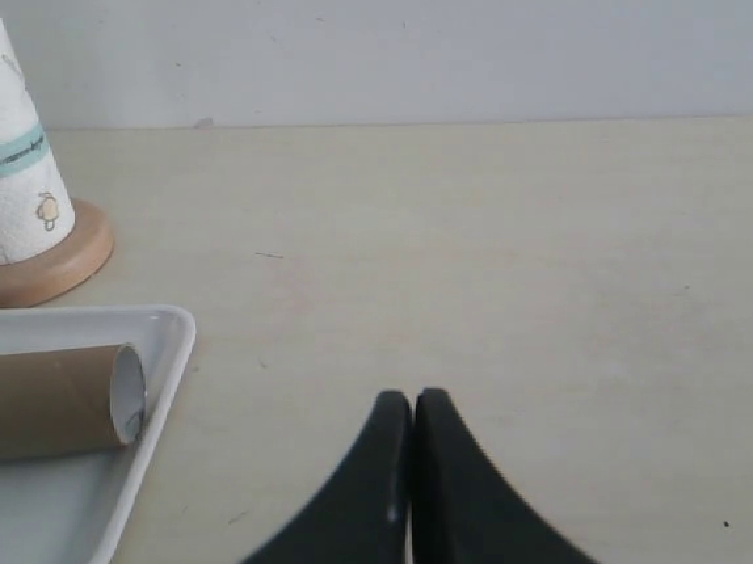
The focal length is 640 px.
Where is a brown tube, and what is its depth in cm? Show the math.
Location: (68, 402)
Opposite edges: (66, 350), (75, 451)
Apparent span = sqrt((75 - 66)^2 + (451 - 350)^2) = 101 px
True span: about 4.9 cm
Distance = focal length * true span / apparent span = 640 * 4.9 / 101 = 31.0 cm
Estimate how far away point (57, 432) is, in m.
0.309
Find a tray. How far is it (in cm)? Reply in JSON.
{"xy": [66, 508], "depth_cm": 31.0}
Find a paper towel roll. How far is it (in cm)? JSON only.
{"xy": [36, 209], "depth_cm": 43.6}
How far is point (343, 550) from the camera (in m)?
0.068
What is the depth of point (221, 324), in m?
0.418
